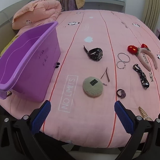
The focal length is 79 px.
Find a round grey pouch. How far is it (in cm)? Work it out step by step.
Location: (92, 87)
Endpoints: (82, 84), (103, 88)
Apparent size = √((103 - 82)² + (88 - 84)²) = 21 px
Real size ≈ 7.5 cm
Distance = focal length × real size / apparent size = 79 × 7.5 / 21 = 28.2 cm
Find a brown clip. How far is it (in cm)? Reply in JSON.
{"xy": [108, 78], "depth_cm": 31.7}
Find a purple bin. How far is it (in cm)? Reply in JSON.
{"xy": [22, 64], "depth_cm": 14.2}
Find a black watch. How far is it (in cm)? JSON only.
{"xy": [95, 54], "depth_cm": 34.7}
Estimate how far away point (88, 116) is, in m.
0.246
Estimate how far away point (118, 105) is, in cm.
9.9
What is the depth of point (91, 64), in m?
0.364
